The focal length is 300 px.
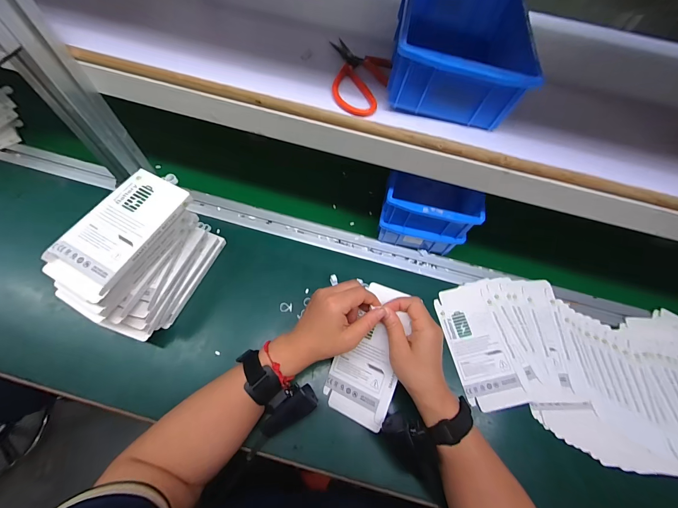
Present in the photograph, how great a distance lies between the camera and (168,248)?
389 millimetres

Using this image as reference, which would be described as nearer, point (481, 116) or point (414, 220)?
point (481, 116)

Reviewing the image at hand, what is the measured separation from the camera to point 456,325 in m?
0.458

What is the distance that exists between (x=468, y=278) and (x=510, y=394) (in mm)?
178

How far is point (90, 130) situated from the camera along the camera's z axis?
380mm

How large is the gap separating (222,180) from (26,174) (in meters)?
0.315

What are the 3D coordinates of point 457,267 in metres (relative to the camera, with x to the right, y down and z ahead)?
(0.202, 0.022, 0.515)

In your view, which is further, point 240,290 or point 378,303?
point 240,290

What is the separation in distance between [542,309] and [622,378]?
5.10 inches

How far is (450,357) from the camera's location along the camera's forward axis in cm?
44.3

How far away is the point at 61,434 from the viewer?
0.891 metres

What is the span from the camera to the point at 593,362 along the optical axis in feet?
1.420

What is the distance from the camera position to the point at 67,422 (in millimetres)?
901

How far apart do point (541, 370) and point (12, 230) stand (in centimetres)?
82.5

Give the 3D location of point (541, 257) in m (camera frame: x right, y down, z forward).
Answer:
(0.634, 0.012, 0.948)

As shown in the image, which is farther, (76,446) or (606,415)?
(76,446)

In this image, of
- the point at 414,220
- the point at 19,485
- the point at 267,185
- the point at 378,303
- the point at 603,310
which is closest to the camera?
the point at 378,303

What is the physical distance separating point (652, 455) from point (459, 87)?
51.1 centimetres

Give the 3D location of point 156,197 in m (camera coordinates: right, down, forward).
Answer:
(-0.216, -0.067, 0.358)

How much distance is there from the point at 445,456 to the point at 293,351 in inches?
8.17

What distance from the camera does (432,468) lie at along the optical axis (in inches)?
14.27

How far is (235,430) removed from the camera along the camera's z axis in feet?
1.117

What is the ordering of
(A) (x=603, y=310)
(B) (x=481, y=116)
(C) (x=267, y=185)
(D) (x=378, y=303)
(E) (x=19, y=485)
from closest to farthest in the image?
(B) (x=481, y=116)
(D) (x=378, y=303)
(A) (x=603, y=310)
(C) (x=267, y=185)
(E) (x=19, y=485)
